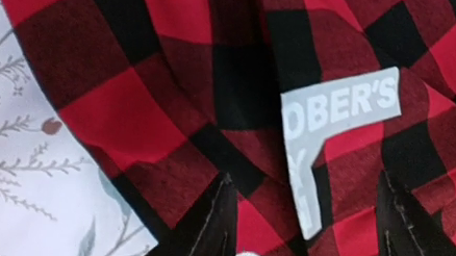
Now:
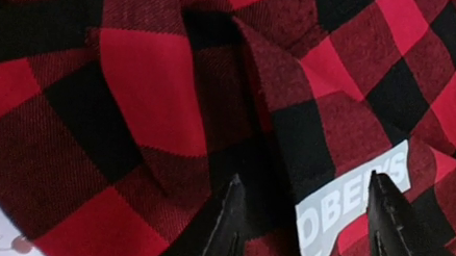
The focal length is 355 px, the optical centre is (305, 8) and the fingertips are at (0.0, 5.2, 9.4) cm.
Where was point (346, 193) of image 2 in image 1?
[333, 101]
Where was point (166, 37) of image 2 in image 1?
out of view
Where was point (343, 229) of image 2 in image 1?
[330, 137]
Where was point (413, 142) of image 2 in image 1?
[405, 71]
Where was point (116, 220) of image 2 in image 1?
[133, 96]
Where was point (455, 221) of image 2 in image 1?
[447, 158]
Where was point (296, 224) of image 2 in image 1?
[281, 112]
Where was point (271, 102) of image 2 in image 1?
[266, 3]
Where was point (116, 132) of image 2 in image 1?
[141, 23]
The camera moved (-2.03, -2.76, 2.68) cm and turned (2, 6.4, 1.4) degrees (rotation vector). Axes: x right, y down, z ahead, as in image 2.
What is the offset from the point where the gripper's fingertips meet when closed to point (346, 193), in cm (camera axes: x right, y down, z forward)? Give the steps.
Same point in image 1: (333, 101)
Lens distortion: too large to triangulate
Depth by eye ≈ 13.1 cm
Right of the camera ≈ 1.6 cm
Down from the camera ≈ 7.5 cm
Offset = (right, down, depth) - fingertips = (1.6, 7.5, 13.1) - (0.0, 5.2, 9.4) = (1.6, 2.3, 3.7) cm
Is that point where the fingertips would close? no
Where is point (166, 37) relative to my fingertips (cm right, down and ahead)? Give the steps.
Same point in image 1: out of view, so can't triangulate
Depth by eye ≈ 10.9 cm
Right of the camera ≈ -4.5 cm
Down from the camera ≈ 0.9 cm
Offset = (right, down, depth) - fingertips = (-4.5, 0.9, 10.9) - (0.0, 5.2, 9.4) = (-4.5, -4.3, 1.5) cm
Is that point where the fingertips would close? no
